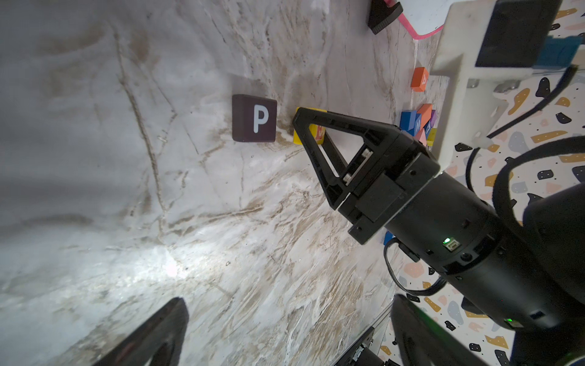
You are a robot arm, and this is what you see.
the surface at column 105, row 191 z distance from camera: 11.0 centimeters
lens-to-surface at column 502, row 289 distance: 12.2 centimeters
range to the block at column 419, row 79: 34.3 centimeters
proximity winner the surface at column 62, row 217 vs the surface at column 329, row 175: the surface at column 62, row 217
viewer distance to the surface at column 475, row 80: 11.7 centimeters
